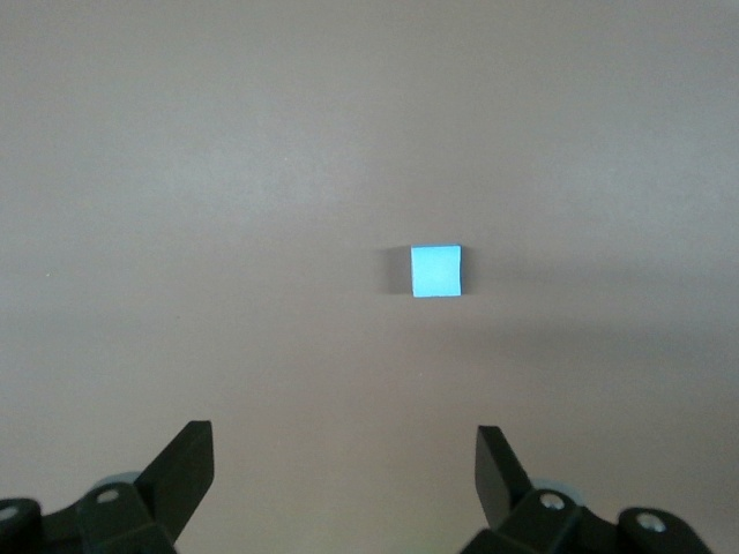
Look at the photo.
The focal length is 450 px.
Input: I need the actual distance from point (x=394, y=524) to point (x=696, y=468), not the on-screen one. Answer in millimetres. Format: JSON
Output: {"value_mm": 442}
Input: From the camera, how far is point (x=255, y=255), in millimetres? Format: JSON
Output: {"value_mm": 622}
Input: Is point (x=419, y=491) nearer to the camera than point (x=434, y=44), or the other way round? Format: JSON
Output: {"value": "point (x=434, y=44)"}
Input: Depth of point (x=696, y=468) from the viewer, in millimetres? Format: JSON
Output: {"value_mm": 631}
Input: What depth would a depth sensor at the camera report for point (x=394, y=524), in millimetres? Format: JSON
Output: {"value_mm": 670}
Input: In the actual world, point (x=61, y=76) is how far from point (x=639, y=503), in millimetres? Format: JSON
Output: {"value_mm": 1006}
